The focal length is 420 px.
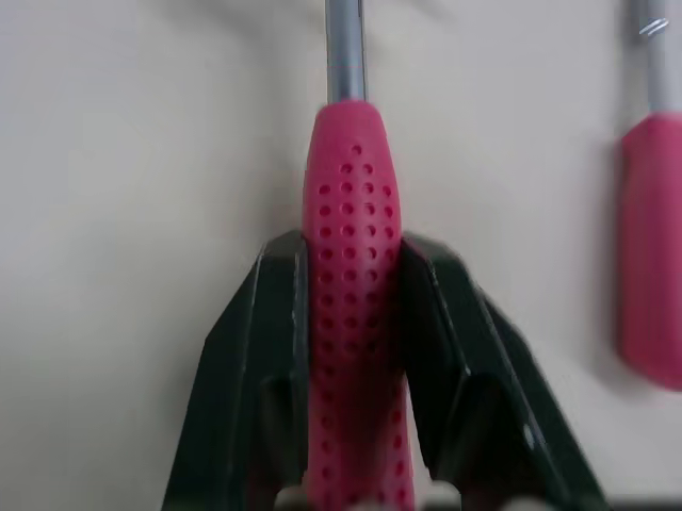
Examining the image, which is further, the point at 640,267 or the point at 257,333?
the point at 640,267

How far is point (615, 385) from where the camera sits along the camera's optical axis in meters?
0.11

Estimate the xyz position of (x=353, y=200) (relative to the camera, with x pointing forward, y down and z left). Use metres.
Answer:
(0.083, -0.011, -0.002)

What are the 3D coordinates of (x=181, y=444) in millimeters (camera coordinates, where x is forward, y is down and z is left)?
(53, 24, 20)

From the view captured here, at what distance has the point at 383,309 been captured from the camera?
7.8cm

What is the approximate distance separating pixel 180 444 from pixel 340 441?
3.5 cm

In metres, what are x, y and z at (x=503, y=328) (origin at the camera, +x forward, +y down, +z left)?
(0.063, 0.011, -0.024)

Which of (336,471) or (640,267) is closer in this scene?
(336,471)

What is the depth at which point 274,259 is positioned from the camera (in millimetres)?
70

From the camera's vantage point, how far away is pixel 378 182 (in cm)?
8.6

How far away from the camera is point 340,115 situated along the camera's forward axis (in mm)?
90

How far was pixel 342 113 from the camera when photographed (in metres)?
0.09

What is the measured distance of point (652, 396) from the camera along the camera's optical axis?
11.1cm

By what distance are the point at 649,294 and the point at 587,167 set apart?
45 mm

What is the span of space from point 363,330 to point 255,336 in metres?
0.02

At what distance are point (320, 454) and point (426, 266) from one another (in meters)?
0.04

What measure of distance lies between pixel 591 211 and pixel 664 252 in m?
0.02

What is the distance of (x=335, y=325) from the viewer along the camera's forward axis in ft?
0.26

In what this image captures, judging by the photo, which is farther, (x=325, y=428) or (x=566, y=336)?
(x=566, y=336)

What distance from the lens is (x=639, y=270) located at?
0.392 feet

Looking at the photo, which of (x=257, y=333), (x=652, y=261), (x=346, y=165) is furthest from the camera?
(x=652, y=261)

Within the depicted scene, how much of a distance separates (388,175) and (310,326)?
0.04 m

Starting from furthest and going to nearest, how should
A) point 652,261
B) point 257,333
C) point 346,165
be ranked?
point 652,261
point 346,165
point 257,333
